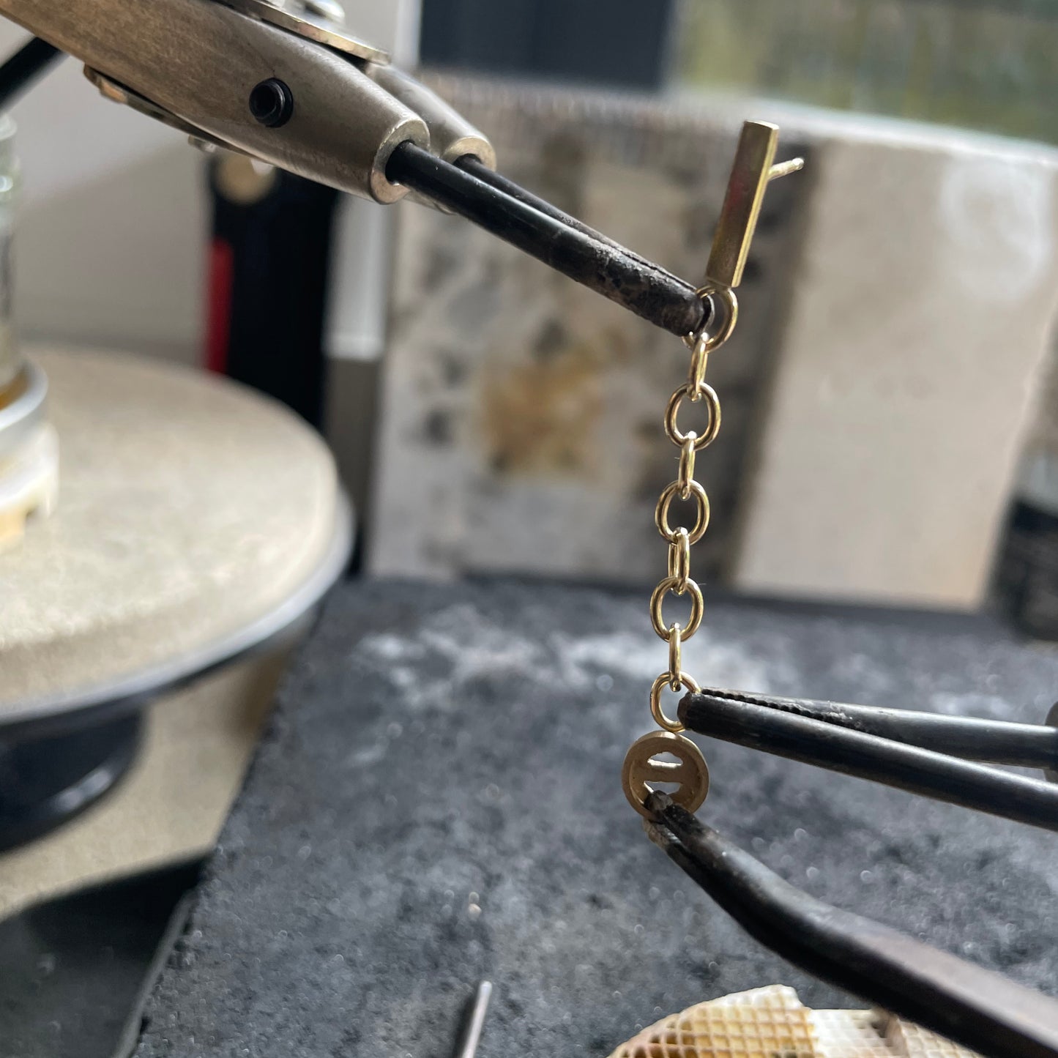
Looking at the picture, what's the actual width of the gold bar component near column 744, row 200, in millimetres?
3 mm
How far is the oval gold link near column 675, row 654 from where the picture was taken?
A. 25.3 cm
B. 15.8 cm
B
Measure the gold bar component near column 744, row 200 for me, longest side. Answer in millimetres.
15 mm
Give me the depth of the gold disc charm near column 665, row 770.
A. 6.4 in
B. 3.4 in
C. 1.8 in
A
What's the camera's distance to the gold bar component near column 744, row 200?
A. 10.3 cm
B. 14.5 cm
B
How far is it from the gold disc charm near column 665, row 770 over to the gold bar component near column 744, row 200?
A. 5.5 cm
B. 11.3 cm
A
